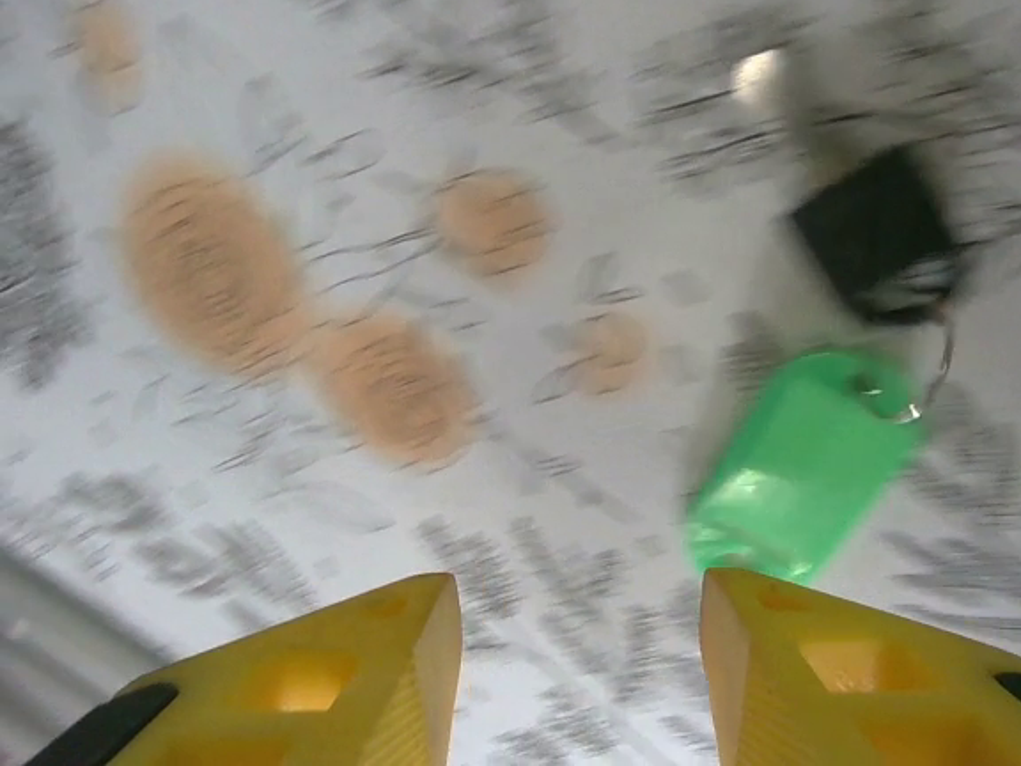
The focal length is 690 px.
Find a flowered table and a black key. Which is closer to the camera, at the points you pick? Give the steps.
Flowered table: at (268, 128), depth ~ 11.2 cm
Black key: at (881, 234), depth ~ 8.8 cm
Depths: 8.8 < 11.2
Closer to the camera: black key
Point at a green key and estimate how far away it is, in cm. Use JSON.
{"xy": [802, 470], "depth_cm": 10.2}
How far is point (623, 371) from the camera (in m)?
0.110
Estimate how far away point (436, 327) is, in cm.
11.7
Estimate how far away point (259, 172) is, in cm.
11.6
